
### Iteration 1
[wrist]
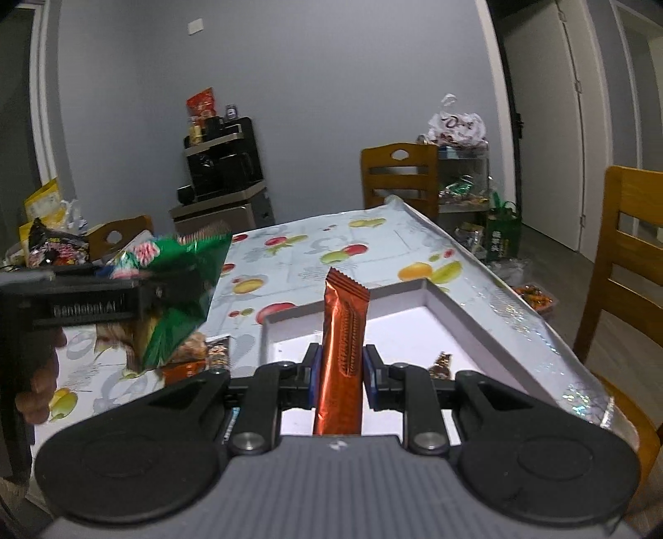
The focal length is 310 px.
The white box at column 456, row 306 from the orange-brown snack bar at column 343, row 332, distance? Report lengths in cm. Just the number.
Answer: 19
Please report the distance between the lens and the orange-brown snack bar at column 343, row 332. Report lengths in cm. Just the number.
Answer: 14

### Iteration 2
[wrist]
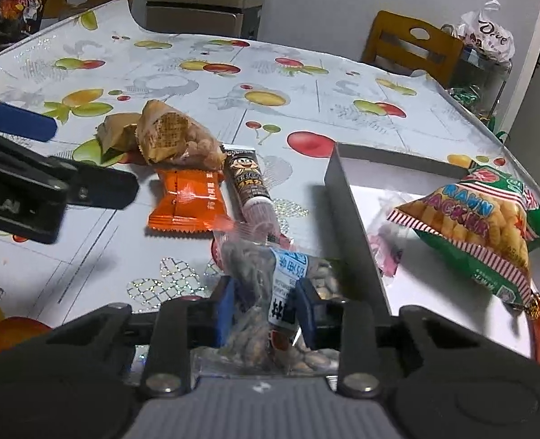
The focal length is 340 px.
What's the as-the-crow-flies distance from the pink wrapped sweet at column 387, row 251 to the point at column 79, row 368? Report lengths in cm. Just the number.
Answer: 21
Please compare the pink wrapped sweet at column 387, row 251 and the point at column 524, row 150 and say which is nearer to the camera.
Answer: pink wrapped sweet at column 387, row 251
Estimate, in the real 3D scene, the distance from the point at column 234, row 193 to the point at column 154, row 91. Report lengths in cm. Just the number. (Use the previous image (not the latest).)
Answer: 98

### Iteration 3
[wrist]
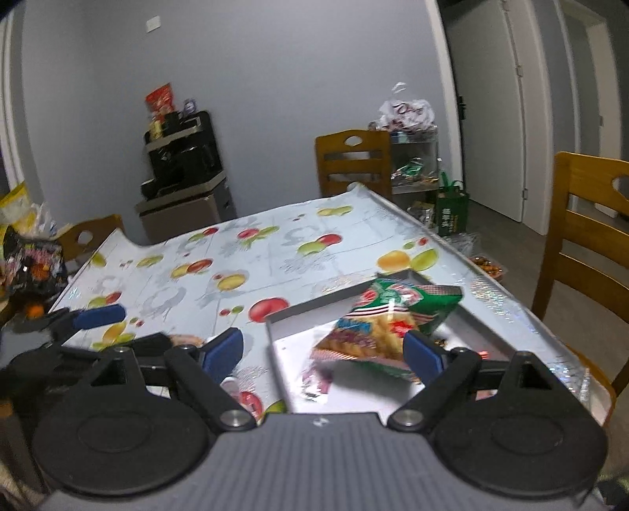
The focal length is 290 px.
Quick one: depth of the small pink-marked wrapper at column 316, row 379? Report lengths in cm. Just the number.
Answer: 28
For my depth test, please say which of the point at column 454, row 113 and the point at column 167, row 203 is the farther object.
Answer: point at column 454, row 113

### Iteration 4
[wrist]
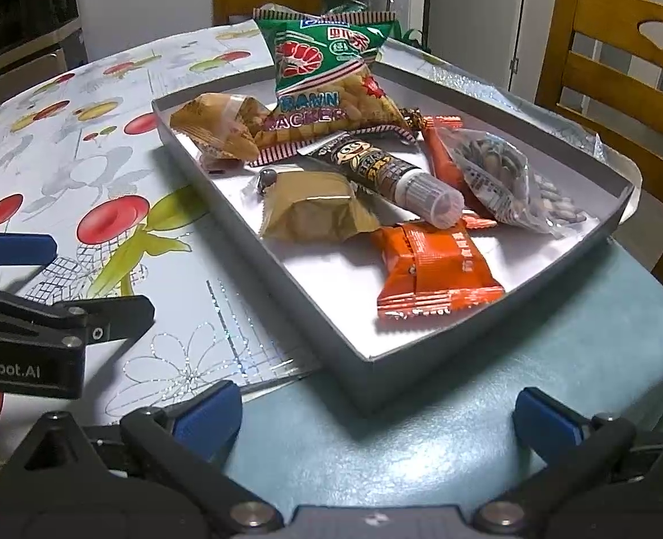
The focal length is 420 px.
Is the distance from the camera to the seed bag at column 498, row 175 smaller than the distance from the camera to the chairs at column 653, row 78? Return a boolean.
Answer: True
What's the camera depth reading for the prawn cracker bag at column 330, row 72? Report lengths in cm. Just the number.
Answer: 26
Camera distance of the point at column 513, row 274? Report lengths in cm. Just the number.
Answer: 19
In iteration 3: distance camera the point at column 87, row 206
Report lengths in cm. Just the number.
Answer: 144
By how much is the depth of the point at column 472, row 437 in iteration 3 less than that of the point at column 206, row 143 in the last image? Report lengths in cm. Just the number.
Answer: 22
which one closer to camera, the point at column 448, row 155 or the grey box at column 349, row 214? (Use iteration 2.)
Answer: grey box at column 349, row 214
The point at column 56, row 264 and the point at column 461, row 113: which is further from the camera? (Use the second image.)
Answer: point at column 461, row 113
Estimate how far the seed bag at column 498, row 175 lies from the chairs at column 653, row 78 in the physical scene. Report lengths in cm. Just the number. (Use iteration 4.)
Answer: 327
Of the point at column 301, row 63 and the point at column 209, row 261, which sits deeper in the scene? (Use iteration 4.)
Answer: point at column 301, row 63
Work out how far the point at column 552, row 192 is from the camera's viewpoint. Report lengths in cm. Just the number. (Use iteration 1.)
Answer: 210
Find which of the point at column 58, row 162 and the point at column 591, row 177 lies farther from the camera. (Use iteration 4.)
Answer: point at column 58, row 162
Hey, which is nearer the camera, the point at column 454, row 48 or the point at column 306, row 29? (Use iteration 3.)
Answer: point at column 306, row 29
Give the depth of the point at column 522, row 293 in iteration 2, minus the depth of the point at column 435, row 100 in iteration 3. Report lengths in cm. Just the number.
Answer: -125
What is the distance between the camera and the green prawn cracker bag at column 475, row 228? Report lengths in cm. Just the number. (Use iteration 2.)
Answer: 19
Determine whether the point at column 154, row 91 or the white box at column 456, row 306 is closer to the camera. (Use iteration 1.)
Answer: white box at column 456, row 306
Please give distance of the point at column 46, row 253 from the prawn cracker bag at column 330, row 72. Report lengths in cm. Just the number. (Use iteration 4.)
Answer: 22
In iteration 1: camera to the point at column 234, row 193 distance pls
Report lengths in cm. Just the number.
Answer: 126
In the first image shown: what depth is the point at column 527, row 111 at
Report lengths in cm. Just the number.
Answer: 203
